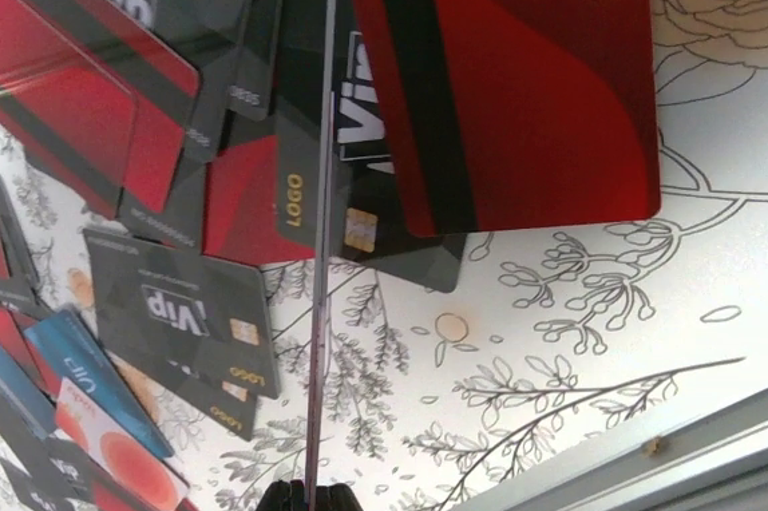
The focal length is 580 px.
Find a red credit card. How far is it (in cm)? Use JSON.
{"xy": [514, 66], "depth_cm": 11.2}
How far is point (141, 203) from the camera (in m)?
0.194
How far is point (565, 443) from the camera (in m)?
0.151
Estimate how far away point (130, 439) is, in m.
0.288
